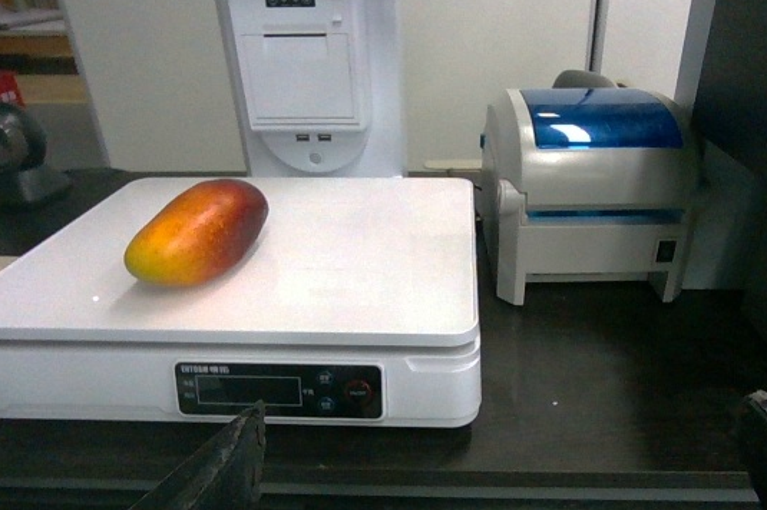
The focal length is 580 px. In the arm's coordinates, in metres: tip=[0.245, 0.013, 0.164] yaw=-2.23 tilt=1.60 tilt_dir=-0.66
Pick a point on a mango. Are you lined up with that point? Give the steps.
Mango: pixel (197, 231)
Going straight down, the gripper lands: below the image
Gap right in the image ≈ -0.172 m
Gap up in the image ≈ 0.270 m
Image right, in the arm's axes = (cos(yaw), sin(yaw)) = (cos(-2.23), sin(-2.23)) = (-0.612, -0.790)
Image up, in the arm's axes = (-sin(yaw), cos(yaw)) = (0.790, -0.612)
Move = gap right * image right + gap up * image up = -0.172 * (-0.612, -0.790) + 0.270 * (0.790, -0.612) = (0.319, -0.029) m
Target = tip + move = (0.245, 0.013) + (0.319, -0.029) = (0.564, -0.016) m
Distance to move = sqrt(0.319^2 + (-0.029)^2) = 0.320 m
Lined up (within 0.02 m)? 0.320 >= 0.02, so no
